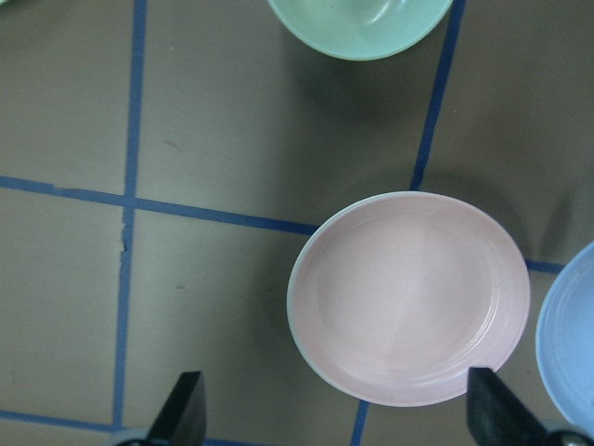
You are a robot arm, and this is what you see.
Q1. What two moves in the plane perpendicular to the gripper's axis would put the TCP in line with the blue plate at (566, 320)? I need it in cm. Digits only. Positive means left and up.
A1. (-22.1, -5.1)

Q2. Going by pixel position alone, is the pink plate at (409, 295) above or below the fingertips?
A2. above

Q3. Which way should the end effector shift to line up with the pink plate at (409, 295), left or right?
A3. right

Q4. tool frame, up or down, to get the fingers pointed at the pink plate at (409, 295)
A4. down

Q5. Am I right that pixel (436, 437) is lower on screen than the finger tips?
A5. yes

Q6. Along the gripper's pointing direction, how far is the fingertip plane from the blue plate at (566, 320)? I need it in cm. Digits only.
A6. 21.5

